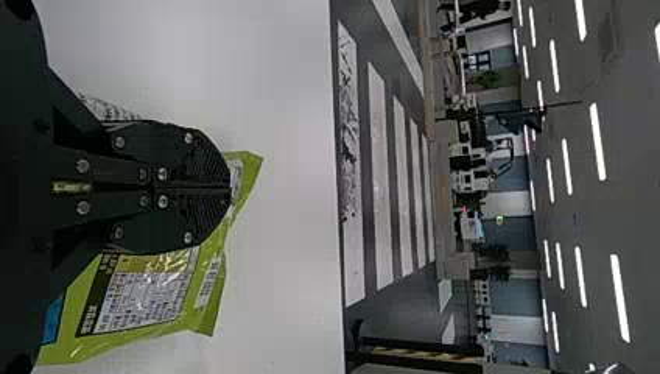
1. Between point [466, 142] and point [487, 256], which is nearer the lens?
point [466, 142]
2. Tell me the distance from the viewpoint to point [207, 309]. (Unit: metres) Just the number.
0.28
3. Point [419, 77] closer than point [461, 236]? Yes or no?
yes
